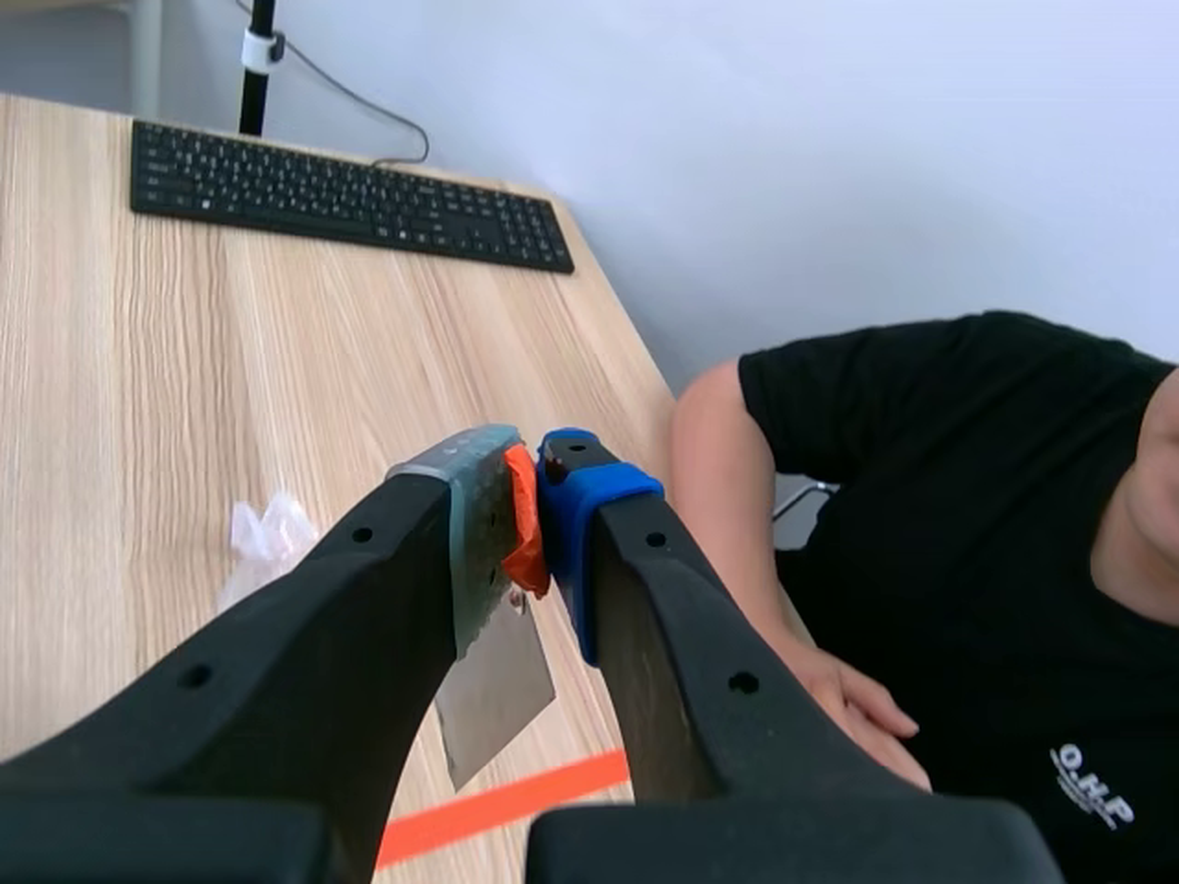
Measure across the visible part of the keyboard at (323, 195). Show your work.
True size ≈ 41.0 cm
Endpoints: (131, 166), (563, 232)
Apparent size = √((563 − 131)² + (232 − 166)²) = 437 px
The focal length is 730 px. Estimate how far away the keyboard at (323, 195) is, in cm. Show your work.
Depth = focal length × true size ÷ apparent size = 730 × 41.0 ÷ 437 = 68.5 cm
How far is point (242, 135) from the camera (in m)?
0.683
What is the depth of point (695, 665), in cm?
6.9
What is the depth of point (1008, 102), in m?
0.669
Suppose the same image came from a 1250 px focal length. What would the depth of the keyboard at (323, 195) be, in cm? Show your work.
Depth = focal length × true size ÷ apparent size = 1250 × 41.0 ÷ 437 = 117.3 cm
